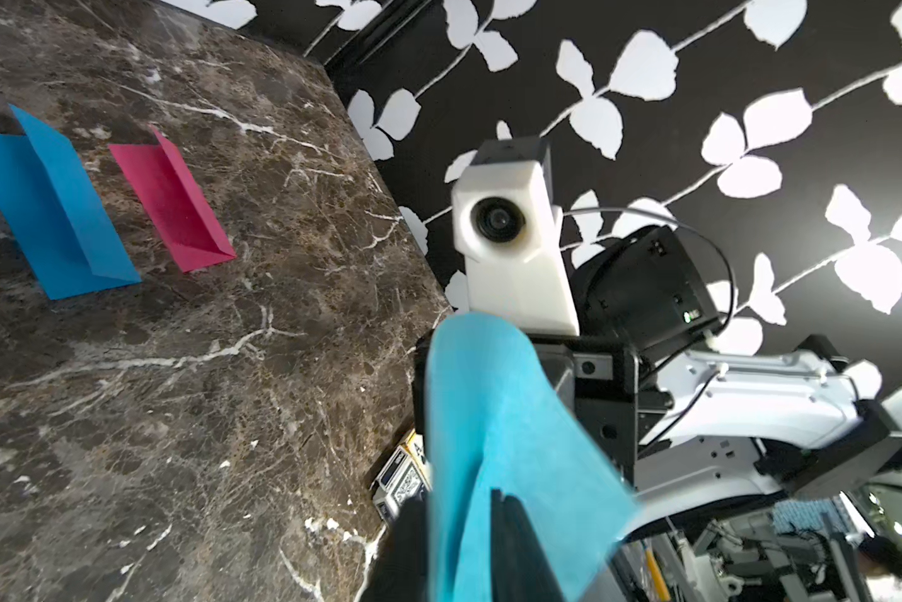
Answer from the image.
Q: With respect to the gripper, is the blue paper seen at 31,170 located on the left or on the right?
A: My answer: left.
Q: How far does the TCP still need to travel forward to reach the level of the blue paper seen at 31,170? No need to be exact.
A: About 24 cm.
